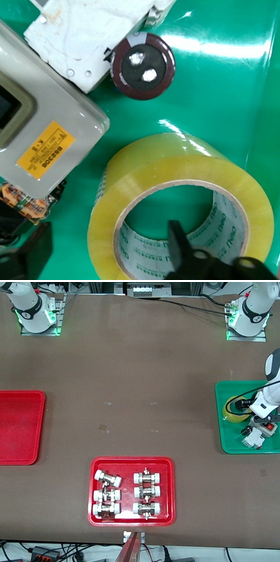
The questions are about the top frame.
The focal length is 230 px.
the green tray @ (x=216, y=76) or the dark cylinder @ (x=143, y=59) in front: dark cylinder
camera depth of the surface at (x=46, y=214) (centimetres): 14.4
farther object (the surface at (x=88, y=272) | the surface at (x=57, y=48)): surface at (x=88, y=272)
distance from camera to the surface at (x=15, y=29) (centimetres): 13.8
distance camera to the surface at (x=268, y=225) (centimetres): 13.8
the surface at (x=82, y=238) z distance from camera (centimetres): 18.1
